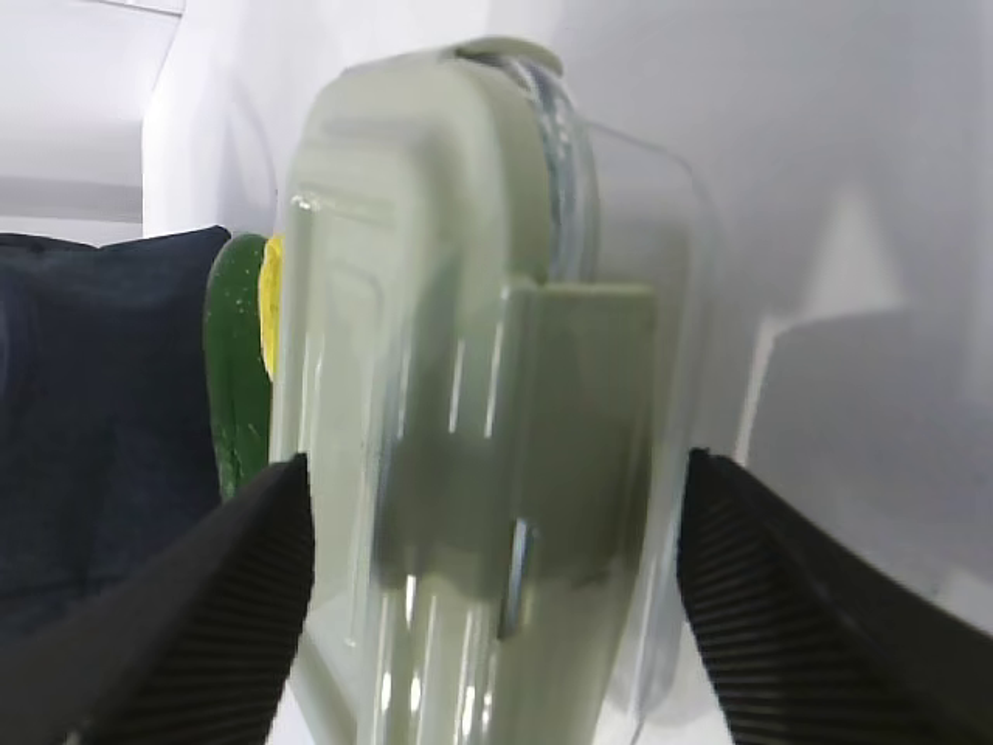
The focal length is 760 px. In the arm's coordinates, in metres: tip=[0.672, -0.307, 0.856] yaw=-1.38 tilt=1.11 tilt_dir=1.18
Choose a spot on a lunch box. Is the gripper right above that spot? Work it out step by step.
Lunch box: at (464, 433)
Where the gripper would land: (492, 504)
Offset right in the image ≈ 0.008 m (as if seen from straight overhead; perspective puts the point's pixel left of the landing spot)
Offset up in the image ≈ 0.012 m
Image right, in the arm's axes = (cos(yaw), sin(yaw)) = (cos(-1.38), sin(-1.38)) = (0.190, -0.982)
Image up, in the arm's axes = (-sin(yaw), cos(yaw)) = (0.982, 0.190)
Move = offset right * image right + offset up * image up = 0.008 * (0.190, -0.982) + 0.012 * (0.982, 0.190) = (0.013, -0.006) m
Target = tip + move = (0.672, -0.307) + (0.013, -0.006) = (0.685, -0.313) m
Length of the move = sqrt(0.013^2 + (-0.006)^2) = 0.014 m
Lined up (within 0.02 m)? 0.014 < 0.02, so yes
